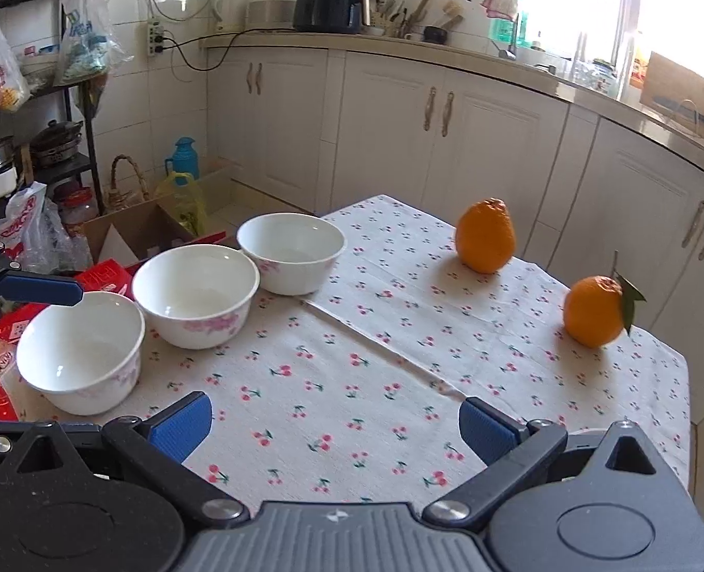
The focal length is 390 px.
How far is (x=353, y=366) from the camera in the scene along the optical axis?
1.082ft

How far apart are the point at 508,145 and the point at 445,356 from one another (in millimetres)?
865

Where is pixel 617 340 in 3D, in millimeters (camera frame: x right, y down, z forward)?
(348, 64, 413)

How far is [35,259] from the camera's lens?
87.6 centimetres

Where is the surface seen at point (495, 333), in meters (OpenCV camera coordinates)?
(0.153, 0.049, 0.389)

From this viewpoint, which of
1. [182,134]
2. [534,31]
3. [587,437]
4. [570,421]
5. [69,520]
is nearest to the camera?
[69,520]

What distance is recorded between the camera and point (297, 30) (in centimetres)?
123.8

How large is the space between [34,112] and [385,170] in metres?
1.435

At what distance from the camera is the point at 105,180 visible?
144.9 cm

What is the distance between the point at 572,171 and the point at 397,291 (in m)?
0.795

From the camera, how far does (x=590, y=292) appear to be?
1.217 feet

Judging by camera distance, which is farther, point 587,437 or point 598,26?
point 598,26

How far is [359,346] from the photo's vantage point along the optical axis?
13.82 inches

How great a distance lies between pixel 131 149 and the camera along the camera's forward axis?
59.02 inches

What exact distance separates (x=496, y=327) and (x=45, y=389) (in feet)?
1.362

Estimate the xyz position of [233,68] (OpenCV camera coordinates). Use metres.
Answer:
(-0.531, -1.006, 1.507)

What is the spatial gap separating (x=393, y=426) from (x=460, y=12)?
1643mm

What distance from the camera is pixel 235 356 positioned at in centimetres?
31.8

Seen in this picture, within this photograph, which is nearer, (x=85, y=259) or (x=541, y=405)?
(x=541, y=405)

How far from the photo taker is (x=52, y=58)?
809 mm

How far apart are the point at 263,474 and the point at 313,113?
4.539 feet

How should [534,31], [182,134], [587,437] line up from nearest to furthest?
[587,437], [534,31], [182,134]
